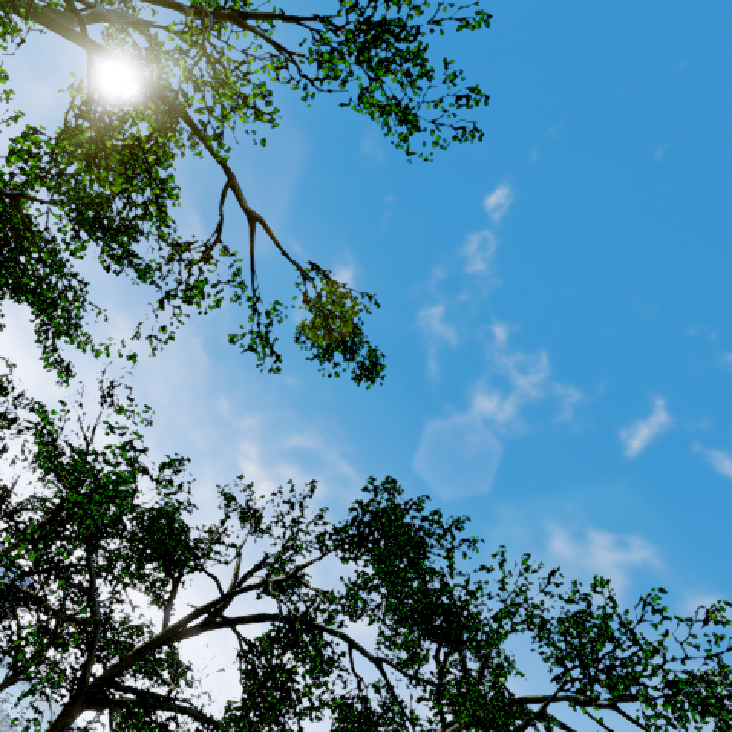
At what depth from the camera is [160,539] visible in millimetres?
14169

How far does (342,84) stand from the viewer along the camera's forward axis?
14.4 m

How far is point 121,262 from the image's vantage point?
1376cm

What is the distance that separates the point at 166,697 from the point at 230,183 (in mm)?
17392

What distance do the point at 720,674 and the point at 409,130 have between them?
34.4 m

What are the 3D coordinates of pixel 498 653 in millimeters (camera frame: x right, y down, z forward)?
(9453, 20456, 34231)

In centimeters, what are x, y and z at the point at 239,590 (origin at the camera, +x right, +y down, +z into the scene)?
(-340, 607, 1327)

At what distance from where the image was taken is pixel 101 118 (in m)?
18.1

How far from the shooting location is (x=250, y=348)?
20887 millimetres

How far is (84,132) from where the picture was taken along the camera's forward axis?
1709cm

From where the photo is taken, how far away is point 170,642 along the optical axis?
1346cm

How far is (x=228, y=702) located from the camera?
13234 millimetres

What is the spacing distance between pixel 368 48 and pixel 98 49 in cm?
956

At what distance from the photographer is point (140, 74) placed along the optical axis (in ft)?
59.7

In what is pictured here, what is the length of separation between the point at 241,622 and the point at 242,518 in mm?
5831

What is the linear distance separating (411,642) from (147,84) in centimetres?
2832

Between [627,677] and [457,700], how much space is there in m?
10.7

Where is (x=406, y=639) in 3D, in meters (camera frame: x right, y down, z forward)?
(2.29, 15.25, 27.00)
